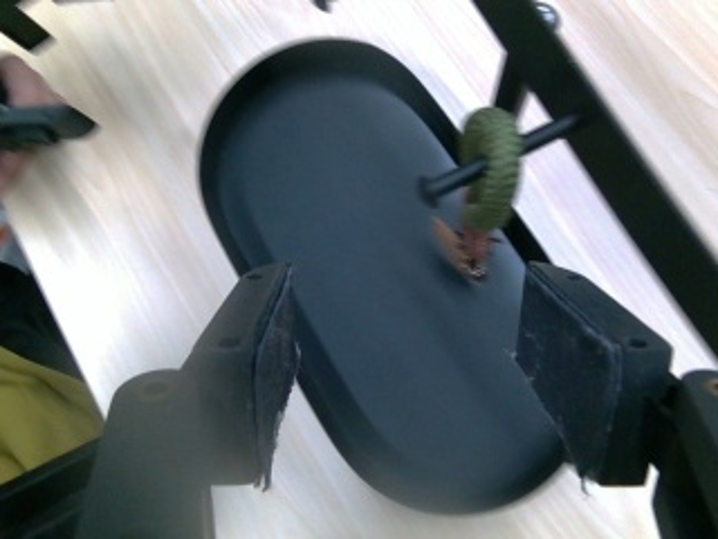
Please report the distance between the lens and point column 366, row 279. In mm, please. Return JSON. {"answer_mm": 304}
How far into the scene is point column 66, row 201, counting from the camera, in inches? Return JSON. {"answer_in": 13.4}
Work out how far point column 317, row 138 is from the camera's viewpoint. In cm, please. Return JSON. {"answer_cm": 32.2}
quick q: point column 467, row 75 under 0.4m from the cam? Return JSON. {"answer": true}
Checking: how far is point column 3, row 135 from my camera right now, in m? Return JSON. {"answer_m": 0.242}
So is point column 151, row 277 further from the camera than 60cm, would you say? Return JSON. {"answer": false}
